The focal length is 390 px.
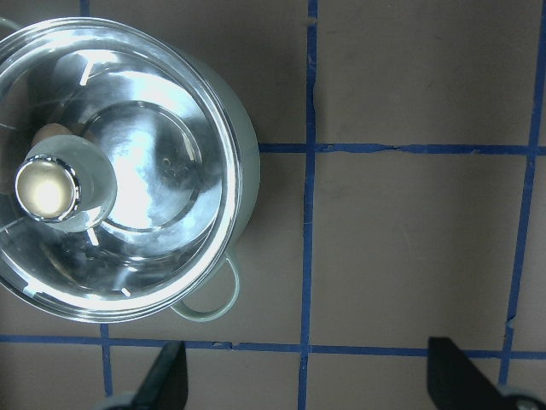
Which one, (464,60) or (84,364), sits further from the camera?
(84,364)

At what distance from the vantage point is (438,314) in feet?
1.495

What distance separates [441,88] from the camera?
1.355 feet

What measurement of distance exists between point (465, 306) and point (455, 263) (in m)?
0.053

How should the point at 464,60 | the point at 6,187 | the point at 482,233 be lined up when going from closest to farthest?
1. the point at 6,187
2. the point at 464,60
3. the point at 482,233

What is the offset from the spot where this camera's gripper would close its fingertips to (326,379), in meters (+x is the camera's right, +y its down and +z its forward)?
(0.047, 0.154, 0.317)

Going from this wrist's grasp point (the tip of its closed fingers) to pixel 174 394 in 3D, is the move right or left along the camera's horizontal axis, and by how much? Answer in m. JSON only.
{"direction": "left", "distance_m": 0.045}

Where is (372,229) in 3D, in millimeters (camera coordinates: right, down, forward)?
(106, 30, 442)

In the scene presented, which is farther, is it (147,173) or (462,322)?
(462,322)

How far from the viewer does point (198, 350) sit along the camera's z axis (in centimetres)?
47.8

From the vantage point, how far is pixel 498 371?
1.523ft

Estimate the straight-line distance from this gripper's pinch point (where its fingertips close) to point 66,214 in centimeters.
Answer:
18.6

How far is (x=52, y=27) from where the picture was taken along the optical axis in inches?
11.57

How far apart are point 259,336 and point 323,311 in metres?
0.082

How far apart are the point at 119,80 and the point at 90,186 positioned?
0.482ft

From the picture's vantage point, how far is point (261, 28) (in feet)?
1.349

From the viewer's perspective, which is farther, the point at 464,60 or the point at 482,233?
the point at 482,233

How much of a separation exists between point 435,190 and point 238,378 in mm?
321

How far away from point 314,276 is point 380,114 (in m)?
0.195

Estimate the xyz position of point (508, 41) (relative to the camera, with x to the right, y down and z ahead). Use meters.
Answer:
(0.236, -0.165, 0.402)

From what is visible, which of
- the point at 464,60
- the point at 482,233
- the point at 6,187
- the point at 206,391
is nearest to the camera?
the point at 6,187

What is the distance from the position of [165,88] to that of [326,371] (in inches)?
14.48

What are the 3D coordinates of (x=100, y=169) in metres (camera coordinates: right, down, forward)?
(-0.126, -0.023, 0.280)

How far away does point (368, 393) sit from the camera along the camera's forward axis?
0.477 metres

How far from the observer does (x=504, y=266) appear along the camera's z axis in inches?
17.41

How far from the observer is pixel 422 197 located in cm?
43.3

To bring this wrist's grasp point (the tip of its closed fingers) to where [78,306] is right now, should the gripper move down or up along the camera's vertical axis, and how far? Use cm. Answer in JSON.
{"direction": "down", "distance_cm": 2.8}
